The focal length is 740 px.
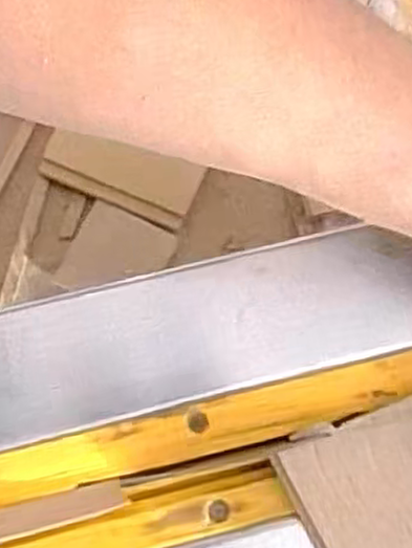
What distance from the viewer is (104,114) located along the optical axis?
21.2 centimetres

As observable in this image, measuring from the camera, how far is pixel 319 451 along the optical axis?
0.300 metres

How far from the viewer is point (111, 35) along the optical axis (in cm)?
18.5

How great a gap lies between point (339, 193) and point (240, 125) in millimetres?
48

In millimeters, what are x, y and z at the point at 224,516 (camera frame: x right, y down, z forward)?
(7, 93, 308)

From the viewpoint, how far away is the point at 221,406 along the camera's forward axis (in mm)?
314

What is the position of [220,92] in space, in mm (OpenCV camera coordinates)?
(4, -52, 206)

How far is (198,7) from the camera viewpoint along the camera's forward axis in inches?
7.55

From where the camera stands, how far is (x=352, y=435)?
0.991 ft

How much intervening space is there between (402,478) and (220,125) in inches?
6.50

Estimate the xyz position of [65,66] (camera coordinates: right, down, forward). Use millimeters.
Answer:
(-38, -56, 192)

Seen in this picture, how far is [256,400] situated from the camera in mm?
315

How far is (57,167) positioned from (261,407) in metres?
0.343

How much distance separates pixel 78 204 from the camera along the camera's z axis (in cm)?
60.3

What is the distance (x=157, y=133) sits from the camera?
0.708 feet

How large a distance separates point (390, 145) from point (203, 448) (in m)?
0.149
